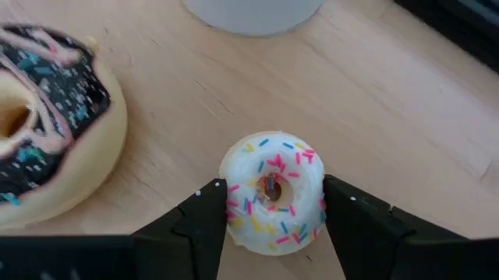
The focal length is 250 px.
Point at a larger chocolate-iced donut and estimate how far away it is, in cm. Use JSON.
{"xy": [47, 117], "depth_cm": 8.3}
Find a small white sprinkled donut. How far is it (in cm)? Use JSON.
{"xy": [271, 187], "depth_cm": 9.8}
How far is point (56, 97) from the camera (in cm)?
8.6
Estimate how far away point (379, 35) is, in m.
0.131
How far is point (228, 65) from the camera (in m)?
0.122
